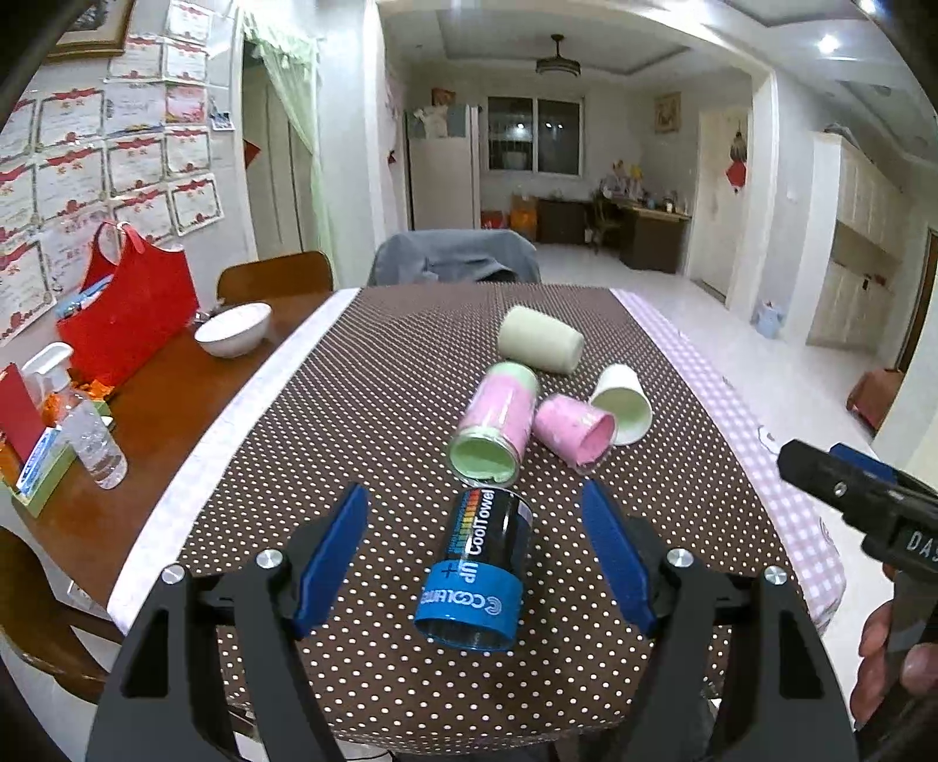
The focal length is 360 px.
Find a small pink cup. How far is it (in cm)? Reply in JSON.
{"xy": [571, 427], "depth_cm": 32.7}
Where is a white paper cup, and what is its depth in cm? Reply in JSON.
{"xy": [620, 395], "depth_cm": 36.1}
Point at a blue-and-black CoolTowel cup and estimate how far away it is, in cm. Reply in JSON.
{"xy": [470, 599], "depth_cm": 18.8}
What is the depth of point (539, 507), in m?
0.317
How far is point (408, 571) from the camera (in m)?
0.263
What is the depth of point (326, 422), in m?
0.420
